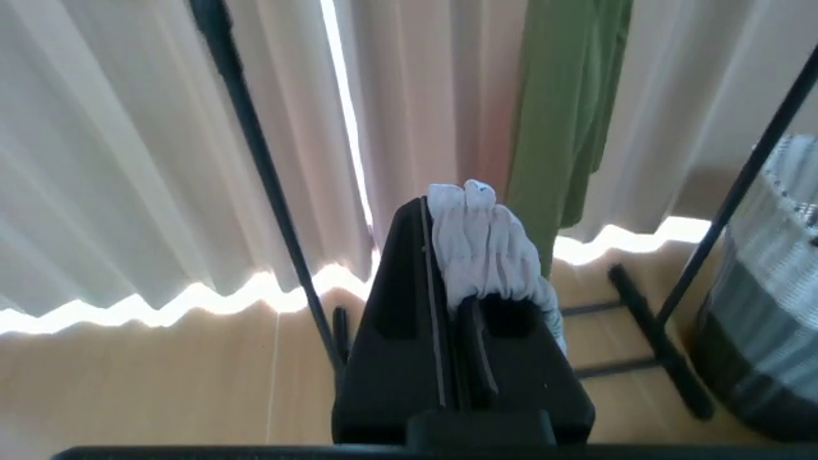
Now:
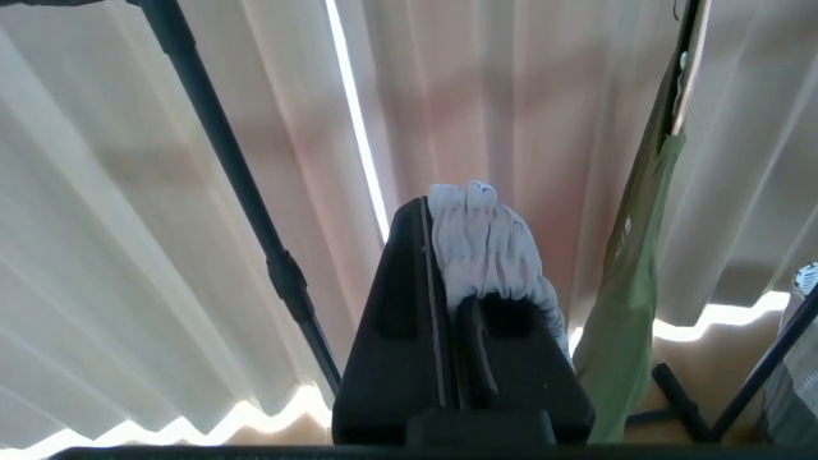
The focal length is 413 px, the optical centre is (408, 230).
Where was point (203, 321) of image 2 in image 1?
[151, 169]
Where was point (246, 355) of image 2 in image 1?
[197, 219]
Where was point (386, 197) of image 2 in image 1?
[339, 20]
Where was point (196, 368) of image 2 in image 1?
[145, 233]
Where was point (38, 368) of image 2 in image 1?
out of view
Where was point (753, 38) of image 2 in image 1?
out of view
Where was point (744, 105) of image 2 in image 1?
out of view
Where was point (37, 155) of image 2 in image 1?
out of view
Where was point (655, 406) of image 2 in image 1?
[606, 299]
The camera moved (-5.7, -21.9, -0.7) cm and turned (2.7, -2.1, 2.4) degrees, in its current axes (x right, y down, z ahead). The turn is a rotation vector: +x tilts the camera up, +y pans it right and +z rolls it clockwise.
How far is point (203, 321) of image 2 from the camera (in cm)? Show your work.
In image 1: (151, 169)
Lens distortion: small
Corrected for the turn = (151, 169) rotated by (-2.7, 2.1, -2.4) degrees = (171, 200)
Disparity in y = 200 - 321 = -121 px
Pixels from centre = 200 - 230 = -30 px
Depth = (focal length * move down - pixels from centre * move ahead) / disparity = (413 * (-21.9) - (-30) * (-0.7)) / (-121) = (-9044.7 - 21) / (-121) = -9065.7 / (-121) = 74.9 cm
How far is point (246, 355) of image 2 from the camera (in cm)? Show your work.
In image 1: (197, 219)
Lens distortion: small
Corrected for the turn = (197, 219) rotated by (-2.7, 2.1, -2.4) degrees = (216, 247)
Disparity in y = 247 - 355 = -108 px
Pixels from centre = 247 - 230 = 17 px
Depth = (focal length * move down - pixels from centre * move ahead) / disparity = (413 * (-21.9) - 17 * (-0.7)) / (-108) = (-9044.7 - (-11.9)) / (-108) = -9032.8 / (-108) = 83.6 cm
